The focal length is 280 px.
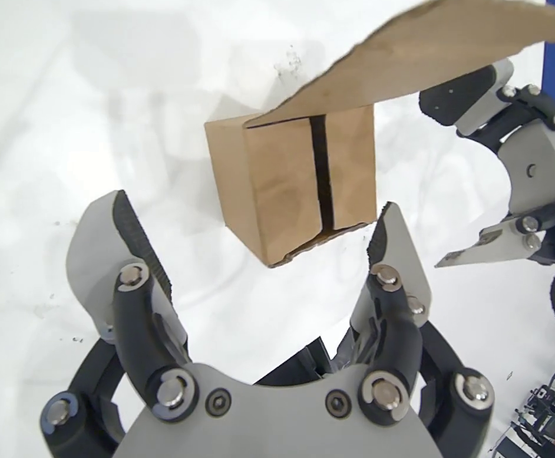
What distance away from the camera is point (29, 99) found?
0.146 meters

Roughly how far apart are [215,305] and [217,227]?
7.3 cm

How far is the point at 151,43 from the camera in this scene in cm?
16.2

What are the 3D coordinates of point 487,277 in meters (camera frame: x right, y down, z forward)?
(1.857, 0.430, 2.463)

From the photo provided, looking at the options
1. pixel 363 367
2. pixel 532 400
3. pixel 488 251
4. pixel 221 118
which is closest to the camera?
pixel 363 367

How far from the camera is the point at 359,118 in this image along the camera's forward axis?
155 millimetres

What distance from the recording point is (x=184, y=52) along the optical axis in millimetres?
172

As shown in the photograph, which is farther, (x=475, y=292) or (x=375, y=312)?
(x=475, y=292)

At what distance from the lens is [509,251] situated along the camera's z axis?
0.149m

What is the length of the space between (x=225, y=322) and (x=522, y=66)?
482mm

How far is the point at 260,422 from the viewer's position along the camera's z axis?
0.058m

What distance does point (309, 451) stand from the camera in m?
0.054

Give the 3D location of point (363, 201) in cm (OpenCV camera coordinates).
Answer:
(5.4, -1.7, 17.6)

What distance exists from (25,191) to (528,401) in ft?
21.912

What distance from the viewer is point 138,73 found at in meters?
0.165

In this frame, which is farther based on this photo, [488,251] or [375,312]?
[488,251]

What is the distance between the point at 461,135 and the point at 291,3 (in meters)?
0.159

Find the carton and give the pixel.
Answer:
[294,178]
